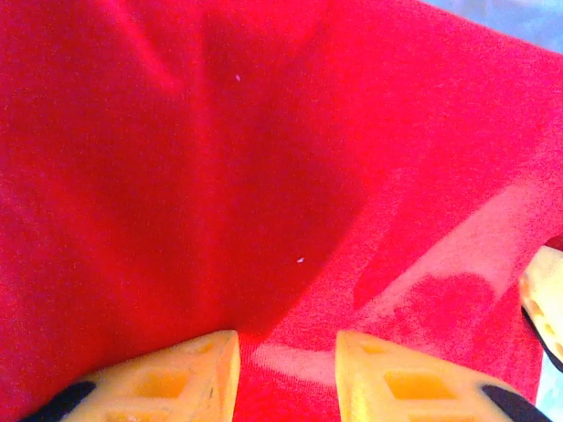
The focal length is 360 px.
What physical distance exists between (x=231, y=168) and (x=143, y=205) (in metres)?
0.02

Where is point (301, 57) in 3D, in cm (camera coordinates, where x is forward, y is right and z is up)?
(9.5, 0.5, 4.1)

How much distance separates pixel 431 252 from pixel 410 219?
0.02 metres

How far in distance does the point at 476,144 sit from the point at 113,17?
0.399 ft

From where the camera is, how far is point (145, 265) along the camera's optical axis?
0.257 ft

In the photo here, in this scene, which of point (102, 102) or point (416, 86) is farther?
point (416, 86)

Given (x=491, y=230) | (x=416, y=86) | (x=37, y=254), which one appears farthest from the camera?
(x=491, y=230)

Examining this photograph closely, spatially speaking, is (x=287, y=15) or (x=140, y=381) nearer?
(x=140, y=381)

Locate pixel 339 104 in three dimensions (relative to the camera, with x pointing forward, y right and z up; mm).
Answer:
(100, 16, 30)

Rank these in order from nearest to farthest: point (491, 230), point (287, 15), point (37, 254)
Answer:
point (37, 254) < point (287, 15) < point (491, 230)

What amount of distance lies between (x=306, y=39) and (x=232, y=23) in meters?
0.02

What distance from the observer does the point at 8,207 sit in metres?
0.06

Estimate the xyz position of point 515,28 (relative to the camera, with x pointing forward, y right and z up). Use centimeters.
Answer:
(14.7, 9.6, 7.5)

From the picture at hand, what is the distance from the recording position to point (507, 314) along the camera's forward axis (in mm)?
183

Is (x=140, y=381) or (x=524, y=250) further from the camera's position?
(x=524, y=250)

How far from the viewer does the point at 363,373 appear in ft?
0.22

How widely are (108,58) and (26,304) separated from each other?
49mm

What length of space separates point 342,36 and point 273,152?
3.7 centimetres

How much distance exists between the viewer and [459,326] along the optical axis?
156 mm

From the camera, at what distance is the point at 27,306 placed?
0.06 meters

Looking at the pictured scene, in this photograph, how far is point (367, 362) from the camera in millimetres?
72

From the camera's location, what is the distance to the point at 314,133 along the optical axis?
99mm

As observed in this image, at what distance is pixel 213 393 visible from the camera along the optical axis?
0.07 m
